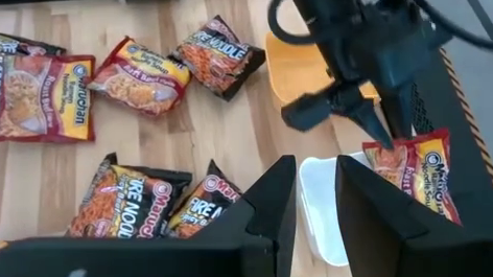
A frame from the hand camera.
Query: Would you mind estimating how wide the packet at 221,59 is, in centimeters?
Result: ~12 cm
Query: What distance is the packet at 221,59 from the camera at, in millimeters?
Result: ~545 mm
